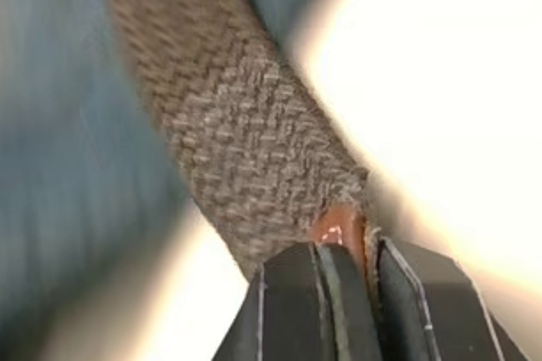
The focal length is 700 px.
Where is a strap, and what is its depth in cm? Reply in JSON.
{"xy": [268, 170], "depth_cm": 12.5}
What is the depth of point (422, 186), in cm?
11.6
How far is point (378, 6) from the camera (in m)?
0.13
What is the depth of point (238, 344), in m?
0.07
